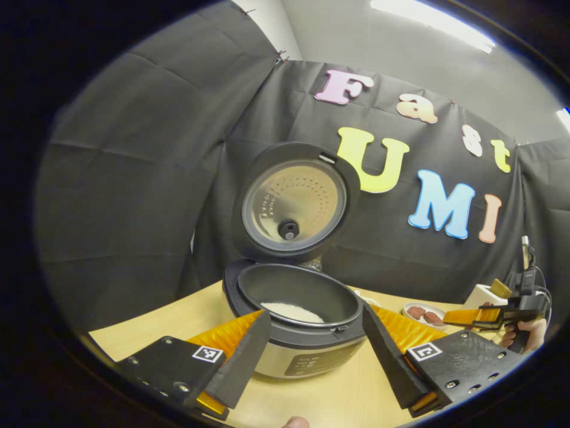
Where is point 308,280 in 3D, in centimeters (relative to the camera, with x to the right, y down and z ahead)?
(4.9, 16.9, 39.9)

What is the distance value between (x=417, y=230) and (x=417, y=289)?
1.231 feet

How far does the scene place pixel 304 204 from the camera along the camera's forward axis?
406mm

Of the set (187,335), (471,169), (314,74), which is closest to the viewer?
(187,335)

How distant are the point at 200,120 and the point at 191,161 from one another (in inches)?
8.47

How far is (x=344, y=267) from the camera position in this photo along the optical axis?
0.842m

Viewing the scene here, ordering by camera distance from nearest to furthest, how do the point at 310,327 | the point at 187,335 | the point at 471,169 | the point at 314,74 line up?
the point at 310,327, the point at 187,335, the point at 471,169, the point at 314,74

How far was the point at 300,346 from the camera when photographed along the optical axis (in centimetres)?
16.5

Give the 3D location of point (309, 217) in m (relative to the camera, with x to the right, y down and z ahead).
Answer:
(0.056, 0.010, 0.431)

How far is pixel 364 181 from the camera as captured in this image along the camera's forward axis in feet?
2.720

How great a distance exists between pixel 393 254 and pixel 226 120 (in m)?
1.129

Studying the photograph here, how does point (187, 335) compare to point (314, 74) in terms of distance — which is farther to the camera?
point (314, 74)

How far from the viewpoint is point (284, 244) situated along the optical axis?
427mm

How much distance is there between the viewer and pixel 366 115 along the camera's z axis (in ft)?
2.829

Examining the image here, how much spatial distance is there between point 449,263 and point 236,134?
1401mm

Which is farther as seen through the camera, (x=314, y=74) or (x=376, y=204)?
(x=314, y=74)

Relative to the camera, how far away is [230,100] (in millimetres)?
797

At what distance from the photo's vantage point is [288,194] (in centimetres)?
37.7

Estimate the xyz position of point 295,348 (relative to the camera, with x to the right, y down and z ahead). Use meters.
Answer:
(0.005, 0.173, 0.165)

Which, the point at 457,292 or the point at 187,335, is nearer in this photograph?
the point at 187,335

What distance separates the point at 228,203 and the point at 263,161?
63.1 centimetres

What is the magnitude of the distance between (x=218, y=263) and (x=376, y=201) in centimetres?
84.6

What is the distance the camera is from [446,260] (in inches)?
28.09
